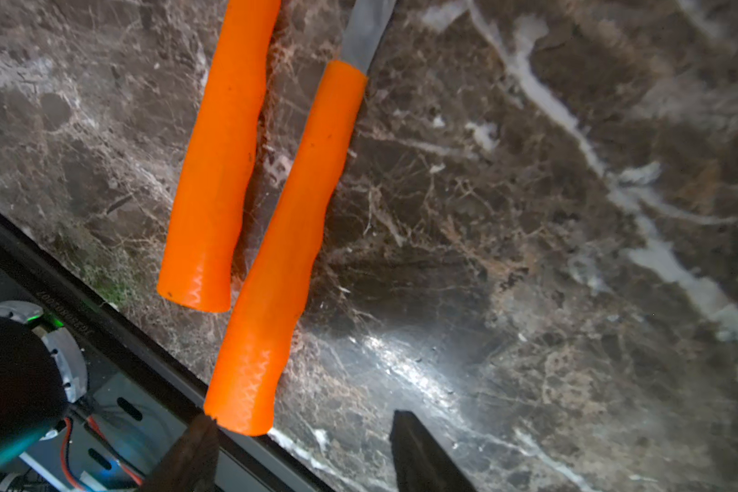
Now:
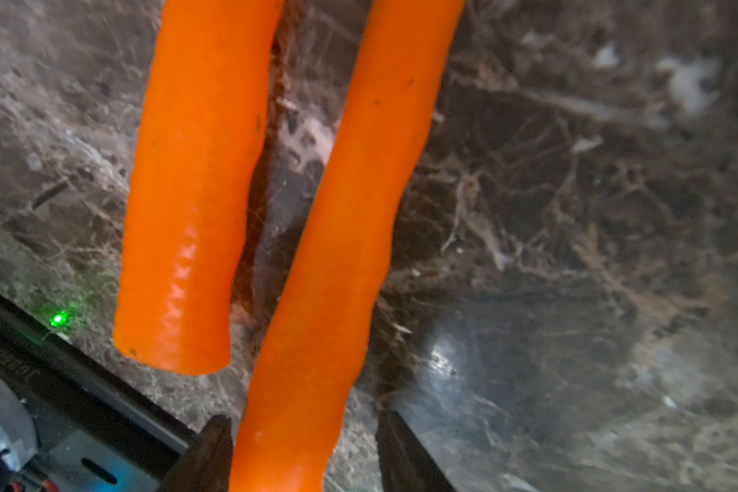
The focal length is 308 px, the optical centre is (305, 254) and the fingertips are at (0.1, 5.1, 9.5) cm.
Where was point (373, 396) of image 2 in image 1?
[328, 343]
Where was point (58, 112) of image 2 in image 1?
[132, 153]
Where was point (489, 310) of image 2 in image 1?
[397, 274]
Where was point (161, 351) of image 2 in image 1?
[187, 292]
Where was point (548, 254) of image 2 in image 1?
[427, 235]
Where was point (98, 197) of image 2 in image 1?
[150, 205]
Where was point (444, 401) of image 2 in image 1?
[376, 344]
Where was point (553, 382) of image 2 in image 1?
[446, 326]
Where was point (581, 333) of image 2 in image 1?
[456, 288]
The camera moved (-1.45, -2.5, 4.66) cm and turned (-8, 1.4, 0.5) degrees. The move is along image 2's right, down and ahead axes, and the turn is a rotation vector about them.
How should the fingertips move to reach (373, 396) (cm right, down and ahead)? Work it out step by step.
In image 1: (328, 343)
Lens distortion: small
With the camera's turn undone = (328, 343) rotated by (8, -1.4, -0.5) degrees = (320, 298)
Shift in y = 298 - 396 = -98 px
Pixels from centre = 298 - 254 = 44 px
Depth = (focal length × move down - pixels from centre × move ahead) / shift = (308 × (-2.5) - 44 × 4.66) / (-98) = (-770 - 205.04) / (-98) = -975.04 / (-98) = 9.9 cm
Right of the camera ≈ 2.2 cm
Down from the camera ≈ 4.3 cm
Offset = (right, down, depth) - fingertips = (2.2, 4.3, 9.9) - (0.1, 5.1, 9.5) = (2.1, -0.8, 0.4) cm
Would the fingertips close on that exact spot? maybe
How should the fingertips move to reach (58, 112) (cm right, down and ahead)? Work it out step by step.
In image 1: (132, 153)
Lens distortion: small
With the camera's turn undone = (132, 153) rotated by (8, -1.4, -0.5) degrees = (110, 102)
Shift in x = 110 - 58 = 52 px
Pixels from centre = 110 - 305 = -195 px
Depth = (focal length × move right - pixels from centre × move ahead) / shift = (308 × (-1.45) - (-195) × 4.66) / 52 = (-446.6 - (-908.7)) / 52 = 462.1 / 52 = 8.9 cm
Right of the camera ≈ -7.2 cm
Down from the camera ≈ -3.8 cm
Offset = (right, down, depth) - fingertips = (-7.2, -3.8, 8.9) - (0.1, 5.1, 9.5) = (-7.3, -8.9, -0.6) cm
Would the fingertips close on that exact spot? no
